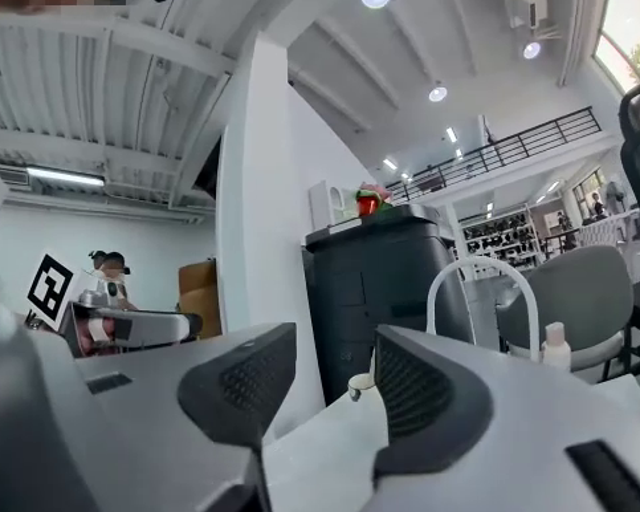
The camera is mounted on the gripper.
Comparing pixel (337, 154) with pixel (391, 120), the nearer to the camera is pixel (337, 154).
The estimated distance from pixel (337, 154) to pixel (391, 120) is 3.91 m.
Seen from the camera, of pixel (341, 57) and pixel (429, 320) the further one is pixel (341, 57).
